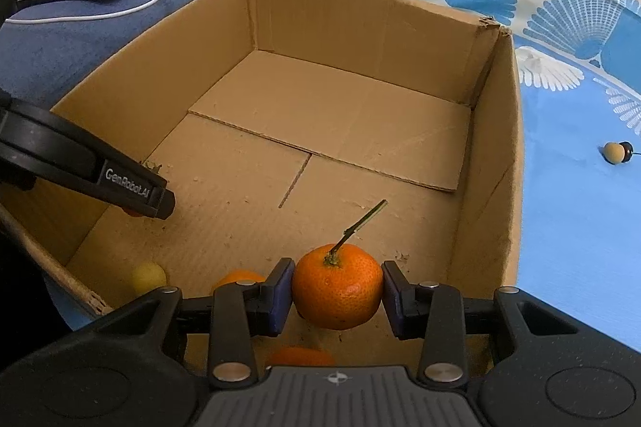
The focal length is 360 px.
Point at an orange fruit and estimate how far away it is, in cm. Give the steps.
Position in the image: (337, 294)
Edge pixels: (337, 251), (337, 330)
Span in the image = 330 - 251 = 79 px
Real span ~ 2.9 cm
Distance = focal length * real span / span in the image = 360 * 2.9 / 79 = 13.2 cm
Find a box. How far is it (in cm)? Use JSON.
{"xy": [284, 103], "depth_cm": 35.0}
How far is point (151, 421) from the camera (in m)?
0.040
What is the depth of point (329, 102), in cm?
35.4
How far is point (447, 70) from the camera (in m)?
0.344
